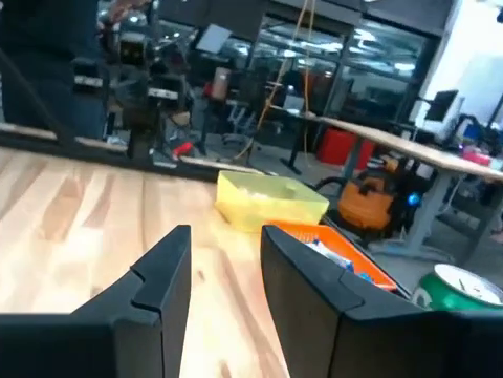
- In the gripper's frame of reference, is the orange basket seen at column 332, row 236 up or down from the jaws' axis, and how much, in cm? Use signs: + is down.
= 19.2
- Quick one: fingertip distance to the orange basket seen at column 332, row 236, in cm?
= 44.4
